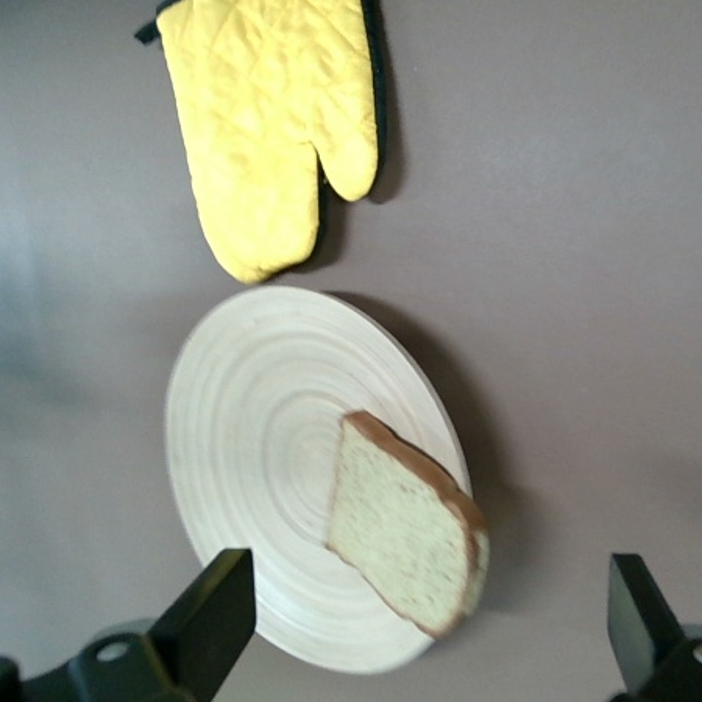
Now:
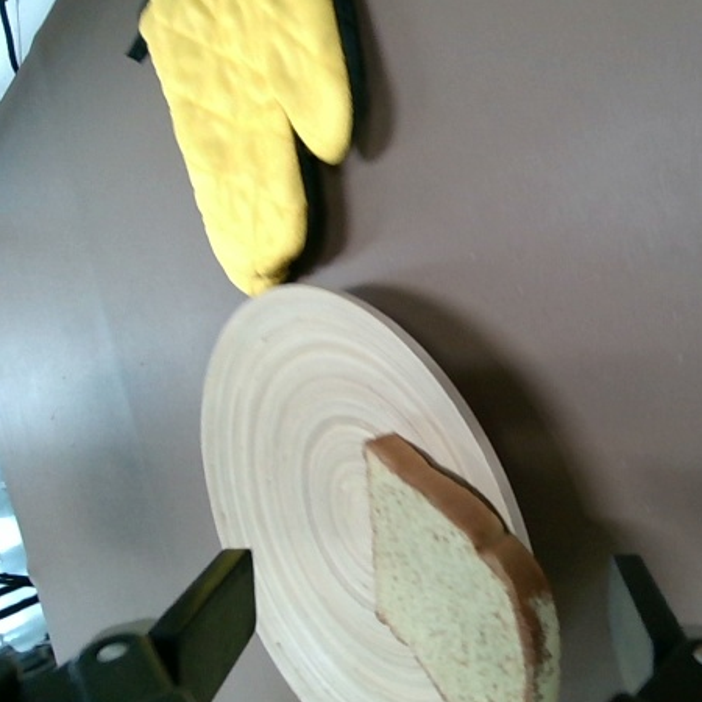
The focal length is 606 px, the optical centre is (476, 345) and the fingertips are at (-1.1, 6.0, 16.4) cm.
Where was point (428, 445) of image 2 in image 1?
[394, 422]
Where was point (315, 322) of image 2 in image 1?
[312, 317]
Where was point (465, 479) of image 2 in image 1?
[424, 450]
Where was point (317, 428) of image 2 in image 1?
[288, 397]
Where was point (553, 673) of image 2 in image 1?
[481, 580]
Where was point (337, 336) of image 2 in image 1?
[329, 331]
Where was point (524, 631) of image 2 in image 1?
[469, 553]
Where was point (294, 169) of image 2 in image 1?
[315, 198]
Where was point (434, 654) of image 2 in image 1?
[383, 571]
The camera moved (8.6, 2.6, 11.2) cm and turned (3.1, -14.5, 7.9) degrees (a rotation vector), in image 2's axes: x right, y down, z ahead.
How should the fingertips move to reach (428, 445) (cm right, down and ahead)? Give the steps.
Same point in image 1: (394, 422)
Lens distortion: small
With the camera's turn undone = (394, 422) rotated by (-3.1, 14.5, -7.9) degrees = (562, 456)
Parallax in x = 562 - 428 = 134 px
Pixels from centre = 562 - 476 = 86 px
Depth = (focal length * move right - pixels from centre * move ahead) / parallax = (606 * 8.6 - 86 * 11.2) / 134 = (5211.6 - 963.2) / 134 = 4248.4 / 134 = 31.7 cm
Right of the camera = (x - centre x) * depth / focal length = (428 - 476) * 31.7 / 606 = -2.5 cm
Down from the camera = (y - centre y) * depth / focal length = (445 - 345) * 31.7 / 606 = 5.2 cm
From the fingertips = (right, down, depth) - fingertips = (-2.5, 5.2, 31.7) - (-1.1, 6.0, 16.4) = (-1.4, -0.8, 15.3) cm
If I closed now, would that point be between the fingertips? no
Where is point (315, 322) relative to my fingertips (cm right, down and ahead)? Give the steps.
Same point in image 1: (312, 317)
Lens distortion: small
With the camera's turn undone = (312, 317) rotated by (-3.1, 14.5, -7.9) degrees = (469, 362)
Parallax in x = 469 - 315 = 154 px
Pixels from centre = 469 - 476 = -7 px
Depth = (focal length * move right - pixels from centre * move ahead) / parallax = (606 * 8.6 - (-7) * 11.2) / 154 = (5211.6 - (-78.4)) / 154 = 5290 / 154 = 34.4 cm
Right of the camera = (x - centre x) * depth / focal length = (315 - 476) * 34.4 / 606 = -9.1 cm
Down from the camera = (y - centre y) * depth / focal length = (322 - 345) * 34.4 / 606 = -1.3 cm
From the fingertips = (right, down, depth) - fingertips = (-9.1, -1.3, 34.4) - (-1.1, 6.0, 16.4) = (-8.0, -7.3, 18.0) cm
If I closed now, would that point be between the fingertips? no
